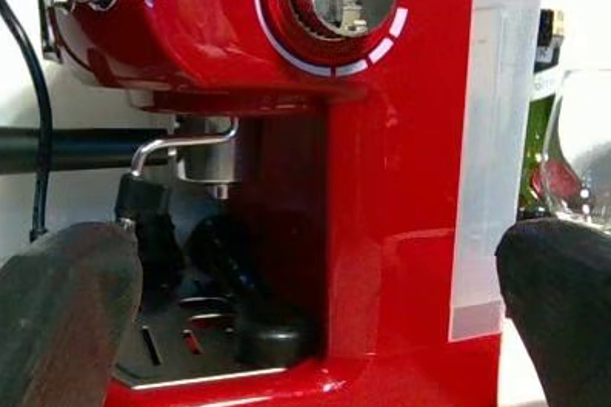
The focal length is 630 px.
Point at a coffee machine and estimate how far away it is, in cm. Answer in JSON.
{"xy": [327, 36], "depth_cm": 26.3}
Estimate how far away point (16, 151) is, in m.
0.327
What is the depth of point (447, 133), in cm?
29.8
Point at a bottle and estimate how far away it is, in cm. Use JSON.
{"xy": [533, 205], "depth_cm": 44.3}
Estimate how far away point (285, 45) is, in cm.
26.4
